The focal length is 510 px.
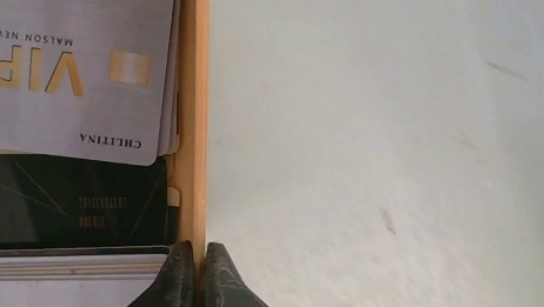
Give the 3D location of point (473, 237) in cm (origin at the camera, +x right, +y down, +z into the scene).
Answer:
(7.5, 3.2, 19.9)

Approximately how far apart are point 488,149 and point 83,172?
5.62 inches

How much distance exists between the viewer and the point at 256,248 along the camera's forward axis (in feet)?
0.585

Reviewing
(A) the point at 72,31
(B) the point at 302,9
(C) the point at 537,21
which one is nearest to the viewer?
(A) the point at 72,31

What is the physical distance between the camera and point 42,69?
0.459 ft

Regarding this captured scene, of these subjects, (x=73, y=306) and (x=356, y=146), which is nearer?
(x=73, y=306)

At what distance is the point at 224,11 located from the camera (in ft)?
0.542

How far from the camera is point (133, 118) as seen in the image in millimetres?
145

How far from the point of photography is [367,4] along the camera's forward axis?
0.177 meters

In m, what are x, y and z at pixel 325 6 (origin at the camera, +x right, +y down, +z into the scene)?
(0.017, -0.048, 0.173)

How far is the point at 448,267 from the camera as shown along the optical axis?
0.649 feet

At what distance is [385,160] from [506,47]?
0.057 m

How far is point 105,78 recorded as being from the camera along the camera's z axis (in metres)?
0.143

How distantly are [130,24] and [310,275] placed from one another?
0.106 meters

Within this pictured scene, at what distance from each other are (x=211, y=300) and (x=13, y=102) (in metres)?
0.088

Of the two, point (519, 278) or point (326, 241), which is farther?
point (519, 278)

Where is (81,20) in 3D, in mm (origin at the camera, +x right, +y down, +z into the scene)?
(-54, -38, 140)

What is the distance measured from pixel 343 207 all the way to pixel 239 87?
0.057 m

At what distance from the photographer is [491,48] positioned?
19.0 centimetres

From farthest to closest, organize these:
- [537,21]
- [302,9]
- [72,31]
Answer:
[537,21] → [302,9] → [72,31]

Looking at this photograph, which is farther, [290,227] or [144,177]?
[290,227]

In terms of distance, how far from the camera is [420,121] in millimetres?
187

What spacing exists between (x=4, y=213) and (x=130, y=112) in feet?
0.165
